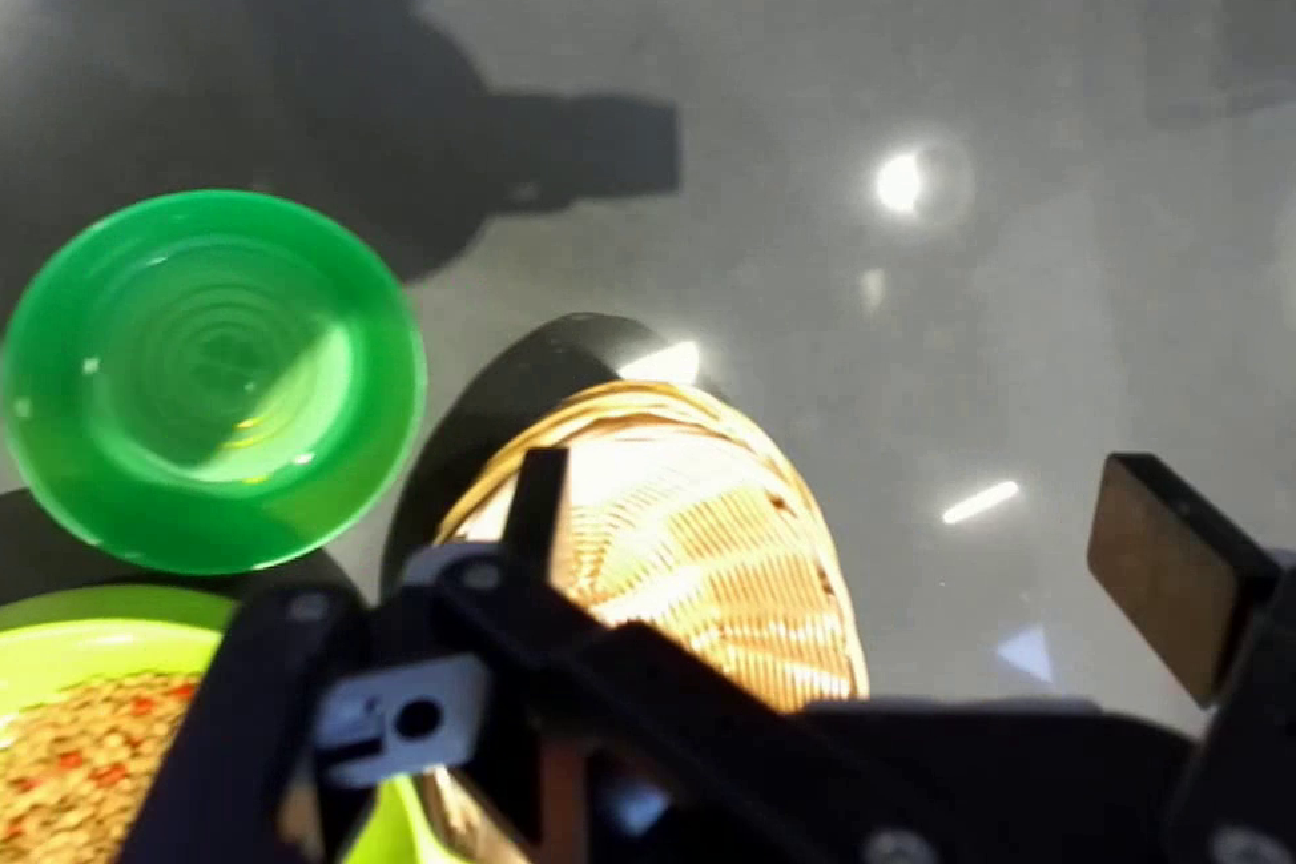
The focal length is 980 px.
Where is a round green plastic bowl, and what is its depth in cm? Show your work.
Location: (216, 366)
Edges: (203, 192), (222, 573)
Size in the image = sqrt((222 - 203)^2 + (573 - 192)^2) = 381 px
Actual size ≈ 12.3 cm
Distance = focal length * actual size / size in the image = 980 * 12.3 / 381 = 31.6 cm
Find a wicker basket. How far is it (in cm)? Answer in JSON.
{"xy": [695, 553], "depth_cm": 40.3}
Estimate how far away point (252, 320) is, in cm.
34.0
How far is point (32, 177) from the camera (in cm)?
31.5
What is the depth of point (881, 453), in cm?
46.7
